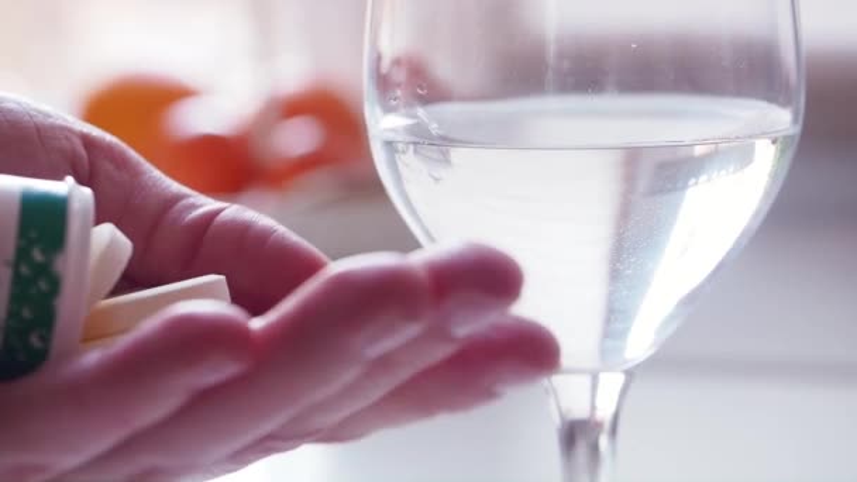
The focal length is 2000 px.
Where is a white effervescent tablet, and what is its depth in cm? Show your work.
Position in the image: (150, 305)
Edges: (86, 326), (226, 281)
Size in pixels = sqrt((226 - 86)^2 + (326 - 281)^2) = 147 px
True size ≈ 2.3 cm
Distance from the camera = focal length * true size / size in pixels = 2000 * 2.3 / 147 = 31.3 cm
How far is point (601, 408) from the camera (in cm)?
33.6
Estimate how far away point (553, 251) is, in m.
0.320
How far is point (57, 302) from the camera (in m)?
0.286
